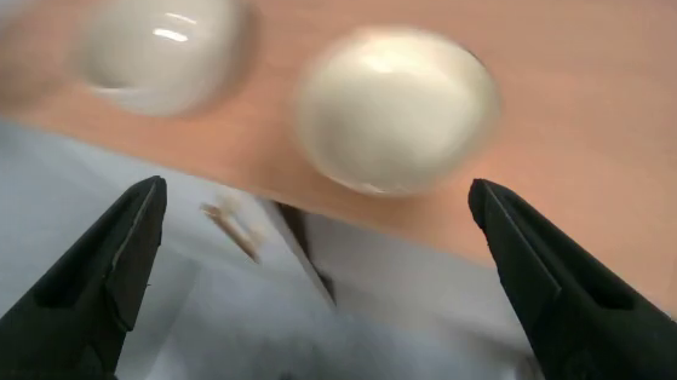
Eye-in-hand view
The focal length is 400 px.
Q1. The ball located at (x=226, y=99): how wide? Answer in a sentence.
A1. I can't find the ball in this picture.

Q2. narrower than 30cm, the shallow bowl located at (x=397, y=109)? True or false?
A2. True.

